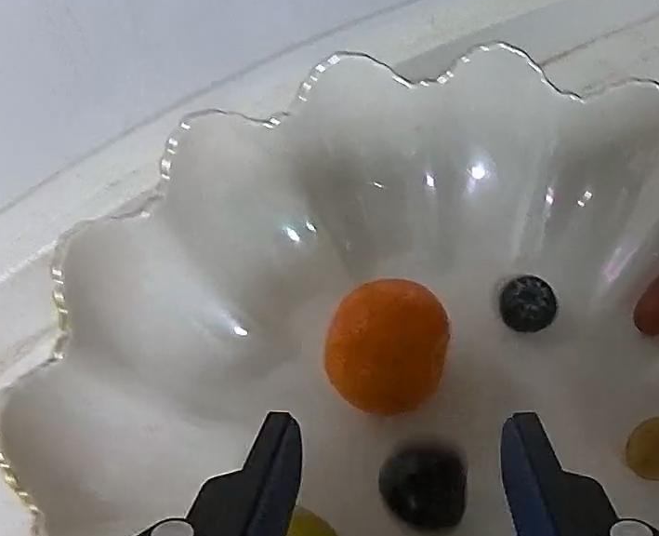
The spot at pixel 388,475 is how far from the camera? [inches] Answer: 6.9 in
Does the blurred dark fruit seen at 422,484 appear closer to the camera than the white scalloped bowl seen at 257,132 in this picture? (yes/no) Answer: yes
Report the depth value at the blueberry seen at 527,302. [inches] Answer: 7.8 in
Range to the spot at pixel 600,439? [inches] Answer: 7.1 in
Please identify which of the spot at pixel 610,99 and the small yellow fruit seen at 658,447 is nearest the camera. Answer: the small yellow fruit seen at 658,447
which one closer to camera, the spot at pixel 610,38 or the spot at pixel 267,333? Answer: the spot at pixel 267,333
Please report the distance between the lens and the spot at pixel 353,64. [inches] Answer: 8.4 in
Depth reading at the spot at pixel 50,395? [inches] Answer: 6.4 in
